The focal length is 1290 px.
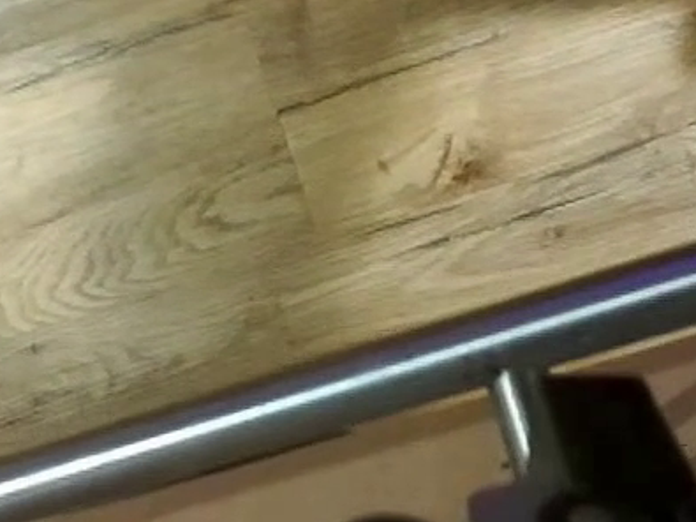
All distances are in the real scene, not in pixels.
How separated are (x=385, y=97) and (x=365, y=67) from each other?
26 millimetres

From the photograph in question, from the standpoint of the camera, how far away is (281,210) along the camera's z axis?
3.194ft

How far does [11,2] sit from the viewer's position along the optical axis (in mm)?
971

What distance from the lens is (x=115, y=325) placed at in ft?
3.281

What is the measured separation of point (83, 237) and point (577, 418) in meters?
0.871

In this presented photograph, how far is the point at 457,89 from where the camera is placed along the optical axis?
3.107 ft

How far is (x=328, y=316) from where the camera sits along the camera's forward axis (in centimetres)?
98.2

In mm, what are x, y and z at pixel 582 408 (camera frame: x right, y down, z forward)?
(28, 18, 156)

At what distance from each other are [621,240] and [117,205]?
379 millimetres

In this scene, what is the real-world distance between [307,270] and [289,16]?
0.615 feet

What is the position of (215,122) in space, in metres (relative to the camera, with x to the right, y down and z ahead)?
(-0.099, -0.103, 0.969)

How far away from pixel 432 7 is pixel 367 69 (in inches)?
2.53

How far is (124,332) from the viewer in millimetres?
1000

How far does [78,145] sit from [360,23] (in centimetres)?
23.1

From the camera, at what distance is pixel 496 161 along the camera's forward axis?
952 mm

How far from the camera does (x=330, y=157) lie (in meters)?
0.964

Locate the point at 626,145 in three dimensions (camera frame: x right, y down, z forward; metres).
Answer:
(0.202, -0.083, 0.941)

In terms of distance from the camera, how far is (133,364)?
1003mm
